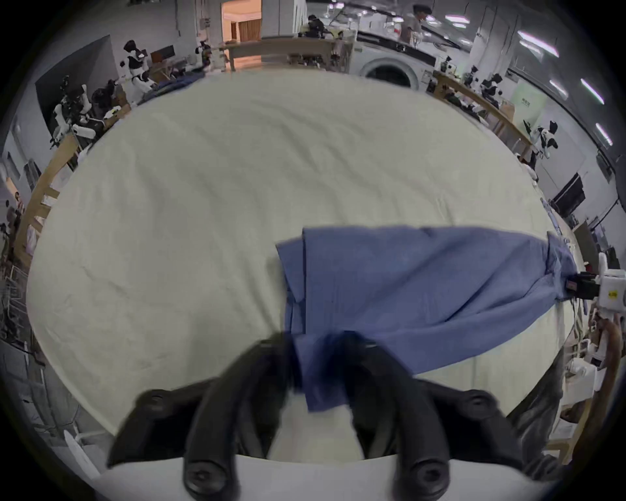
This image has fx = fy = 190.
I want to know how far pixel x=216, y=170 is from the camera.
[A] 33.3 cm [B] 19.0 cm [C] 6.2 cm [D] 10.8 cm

B

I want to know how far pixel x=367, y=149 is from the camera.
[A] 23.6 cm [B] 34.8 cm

A

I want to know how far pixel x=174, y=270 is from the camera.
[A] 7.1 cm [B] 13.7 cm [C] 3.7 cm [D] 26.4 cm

B

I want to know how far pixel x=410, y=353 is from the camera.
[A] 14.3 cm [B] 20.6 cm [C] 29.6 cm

A

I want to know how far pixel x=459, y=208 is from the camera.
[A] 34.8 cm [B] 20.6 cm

B

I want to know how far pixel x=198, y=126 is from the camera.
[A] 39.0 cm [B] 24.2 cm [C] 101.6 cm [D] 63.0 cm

B

